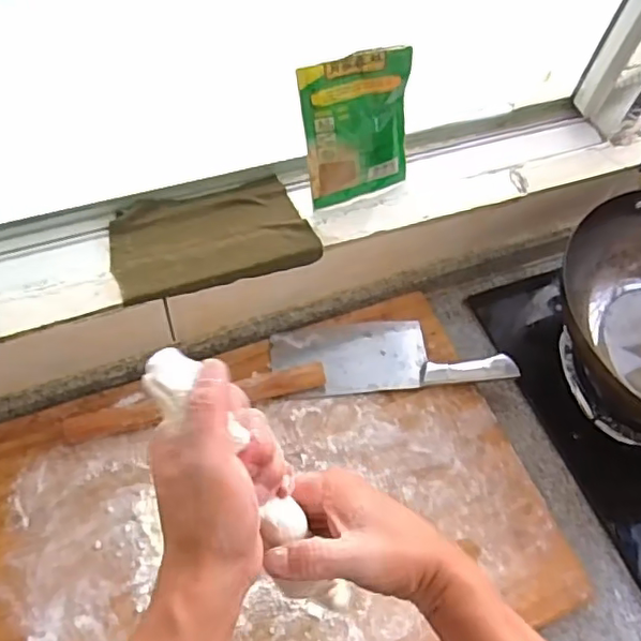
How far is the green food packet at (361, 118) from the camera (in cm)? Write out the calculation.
Opposite edges: (355, 52), (355, 200)
True size ≈ 15.6 cm
Size in the image = 200 − 52 = 148 px
Focal length ≈ 630 px
Depth = focal length × true size / size in the image = 630 × 15.6 / 148 = 66.4 cm
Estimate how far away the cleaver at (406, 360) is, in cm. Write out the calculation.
Opposite edges: (307, 392), (520, 375)
True size ≈ 25.2 cm
Size in the image = √((520 − 307)² + (392 − 375)²) = 214 px
Depth = focal length × true size / size in the image = 630 × 25.2 / 214 = 74.2 cm
